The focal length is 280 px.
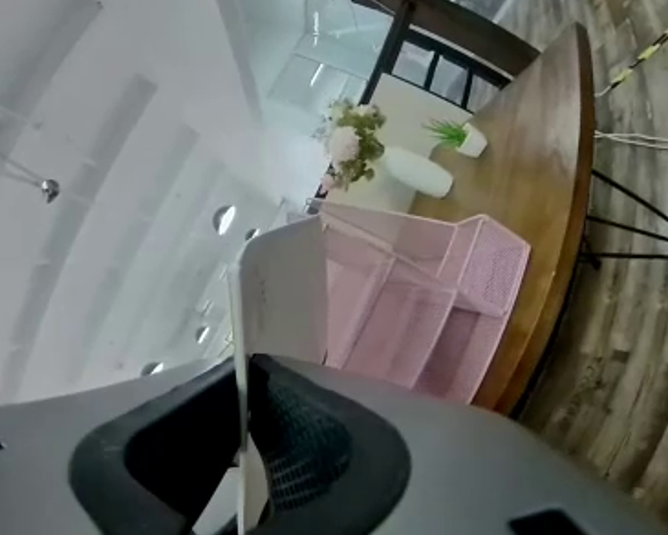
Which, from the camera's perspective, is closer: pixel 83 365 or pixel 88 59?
pixel 88 59

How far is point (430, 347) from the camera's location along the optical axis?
11.94 inches

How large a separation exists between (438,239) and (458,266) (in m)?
0.087

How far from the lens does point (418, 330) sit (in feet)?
1.084

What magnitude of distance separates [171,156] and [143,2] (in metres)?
2.552

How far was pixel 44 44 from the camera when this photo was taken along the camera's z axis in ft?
3.122

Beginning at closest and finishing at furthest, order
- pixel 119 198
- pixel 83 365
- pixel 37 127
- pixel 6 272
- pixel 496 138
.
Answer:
pixel 496 138, pixel 37 127, pixel 6 272, pixel 119 198, pixel 83 365

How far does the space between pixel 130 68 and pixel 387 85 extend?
3021mm

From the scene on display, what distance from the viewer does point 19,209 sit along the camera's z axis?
1.520m

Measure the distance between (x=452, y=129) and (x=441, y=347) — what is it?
41.2 cm

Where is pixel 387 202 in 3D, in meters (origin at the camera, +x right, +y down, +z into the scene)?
(0.160, -0.186, 0.820)

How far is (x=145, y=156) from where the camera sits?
9.728ft

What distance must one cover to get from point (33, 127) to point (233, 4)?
2.105m

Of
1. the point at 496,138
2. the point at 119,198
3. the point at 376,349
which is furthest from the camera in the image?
the point at 119,198

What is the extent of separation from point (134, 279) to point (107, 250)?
41.19 inches

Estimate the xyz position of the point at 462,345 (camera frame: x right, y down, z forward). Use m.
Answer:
(0.172, 0.104, 0.377)

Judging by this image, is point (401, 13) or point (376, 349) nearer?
point (376, 349)

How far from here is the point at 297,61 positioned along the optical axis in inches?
127.90

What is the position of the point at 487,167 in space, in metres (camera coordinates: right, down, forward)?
(0.299, -0.174, 0.502)

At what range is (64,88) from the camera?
1375 millimetres

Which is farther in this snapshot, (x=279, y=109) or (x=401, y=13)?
(x=279, y=109)

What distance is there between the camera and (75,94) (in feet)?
4.982

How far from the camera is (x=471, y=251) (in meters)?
0.315
